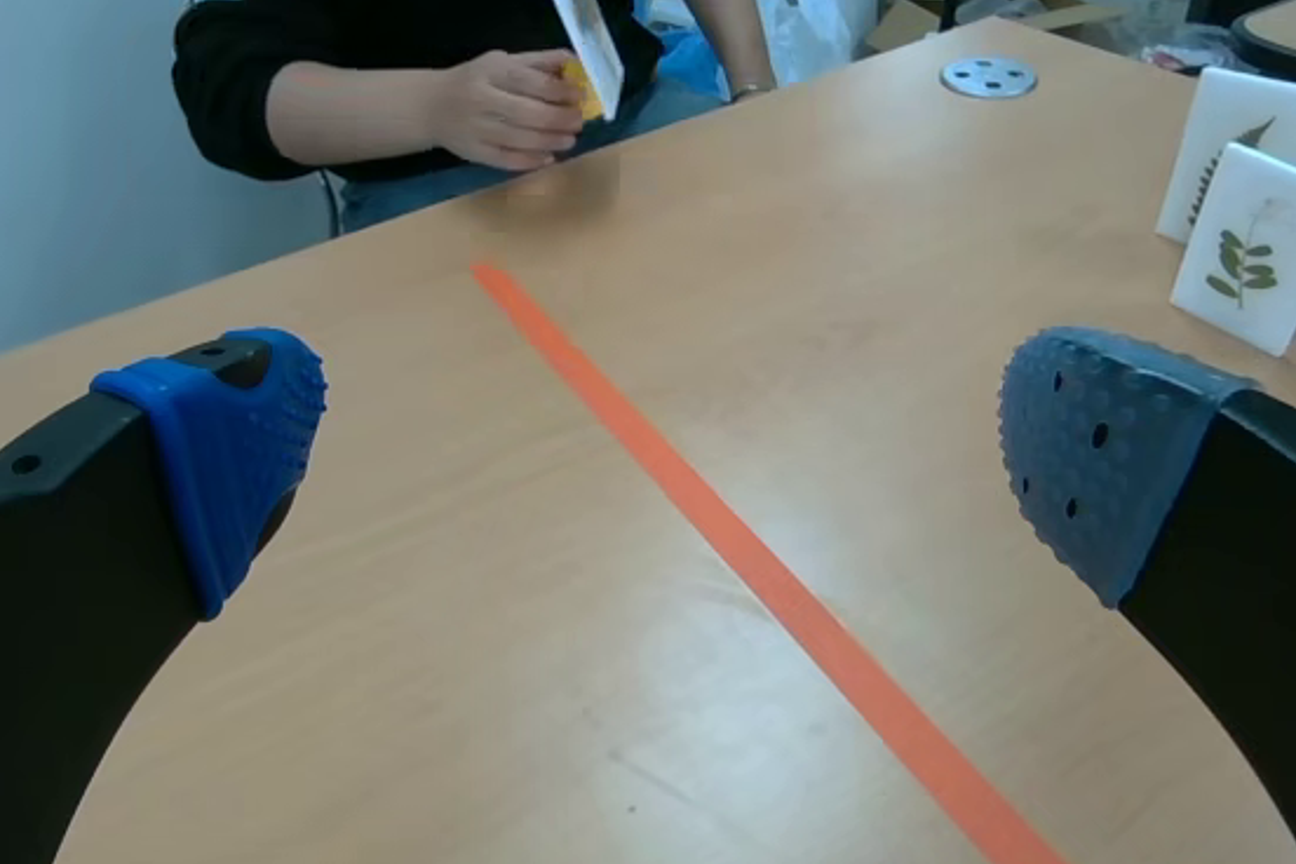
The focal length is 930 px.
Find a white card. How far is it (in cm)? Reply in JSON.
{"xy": [1264, 238], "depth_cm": 45.7}
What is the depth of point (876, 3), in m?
2.415
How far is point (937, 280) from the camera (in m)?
0.550
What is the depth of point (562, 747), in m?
0.340
